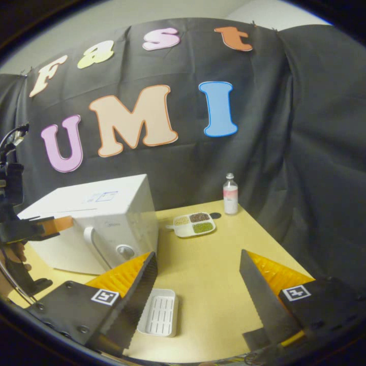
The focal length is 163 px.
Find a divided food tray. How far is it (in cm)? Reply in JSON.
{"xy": [193, 224], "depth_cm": 60.2}
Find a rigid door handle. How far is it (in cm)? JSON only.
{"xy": [89, 234], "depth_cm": 26.5}
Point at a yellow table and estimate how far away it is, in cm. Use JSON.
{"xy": [206, 274], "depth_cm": 37.1}
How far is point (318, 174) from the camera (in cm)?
60.0
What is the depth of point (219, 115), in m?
0.643
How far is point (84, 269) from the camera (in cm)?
33.8
